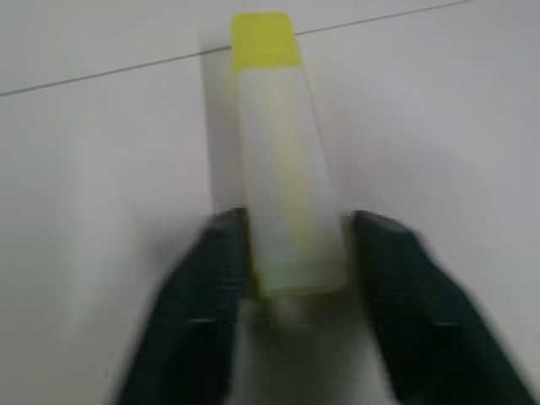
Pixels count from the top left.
<question>What's the range from the camera to pixel (61, 294)?</question>
<answer>9.2 centimeters</answer>
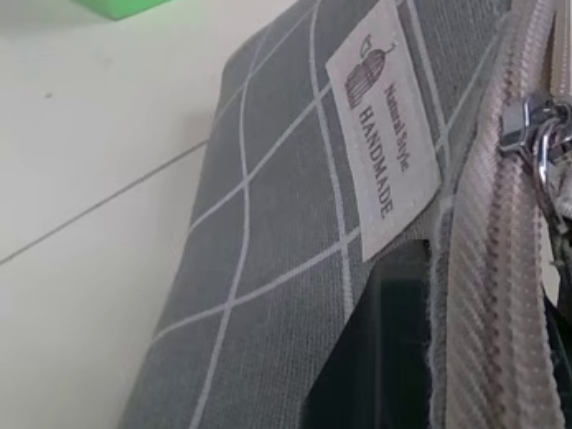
<question>What's the range from the camera to pixel (216, 200)?</question>
<answer>17.8 centimeters</answer>
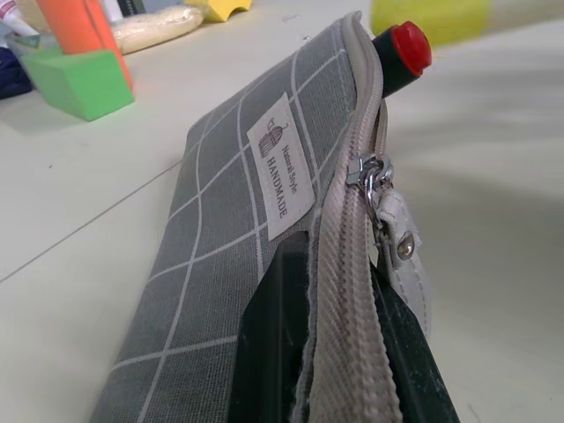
<question>What's the range from the camera to the red marker near (403, 53)?</question>
<answer>11.0 centimeters</answer>
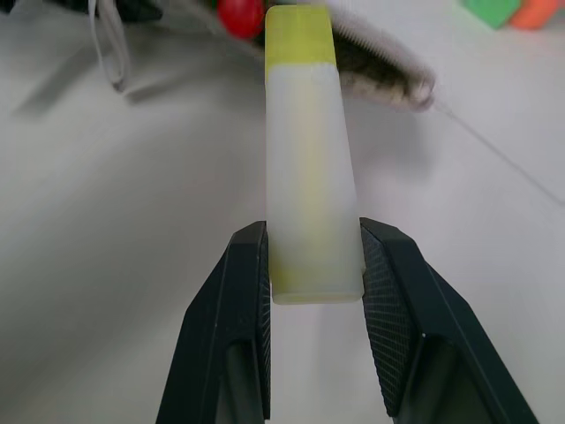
<question>What's the range from the camera to the highlighter near (305, 159)?</question>
<answer>9.6 centimeters</answer>
